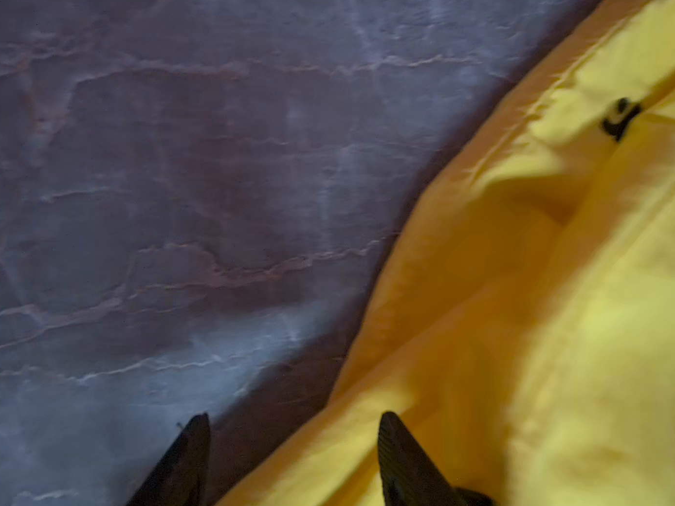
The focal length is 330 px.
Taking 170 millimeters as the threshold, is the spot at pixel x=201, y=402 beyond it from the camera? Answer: no
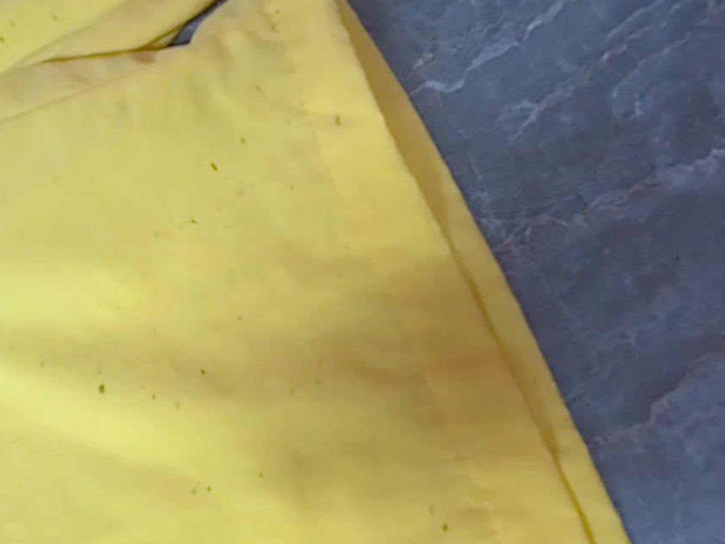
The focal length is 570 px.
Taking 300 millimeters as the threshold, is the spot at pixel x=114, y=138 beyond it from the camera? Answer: no
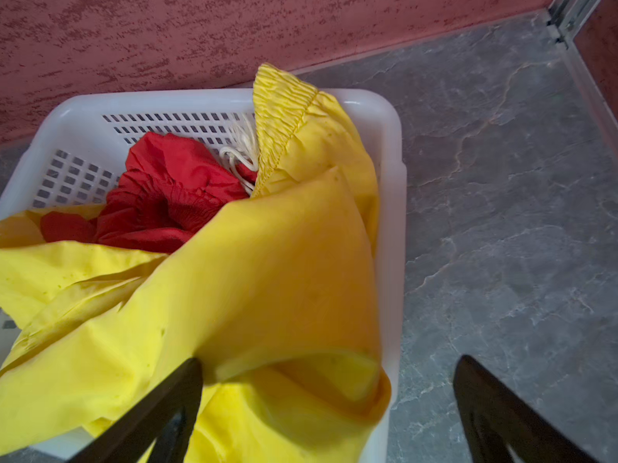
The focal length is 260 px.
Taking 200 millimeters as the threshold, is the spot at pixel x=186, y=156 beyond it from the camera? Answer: yes
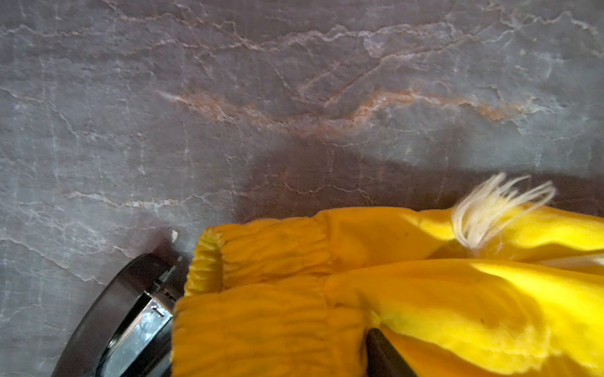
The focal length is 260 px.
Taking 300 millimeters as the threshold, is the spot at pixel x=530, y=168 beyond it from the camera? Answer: no
